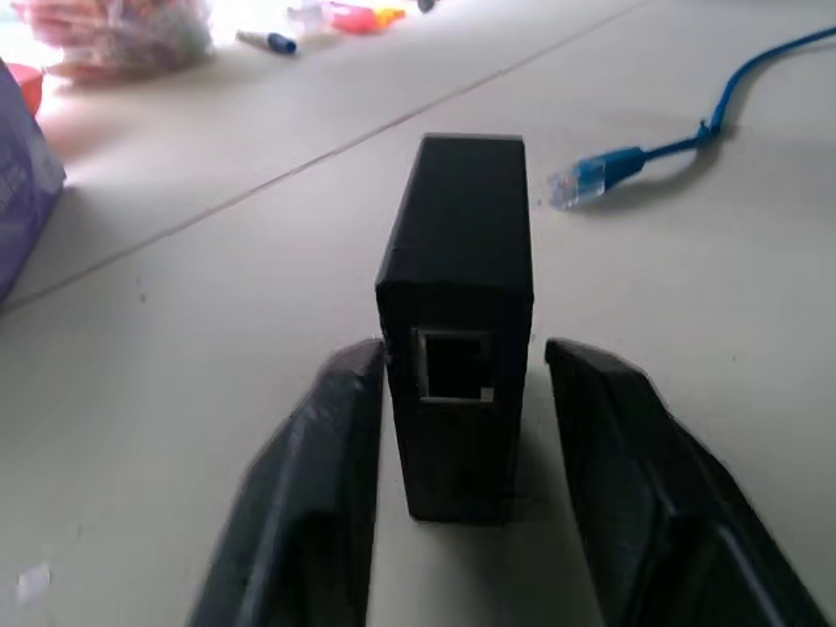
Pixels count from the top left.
Query: How wide should I open the fingers to get around the small black box in millimeters?
Result: 23 mm or so.
Query: How long does the small black box measure from end to end in millimeters?
Result: around 82 mm
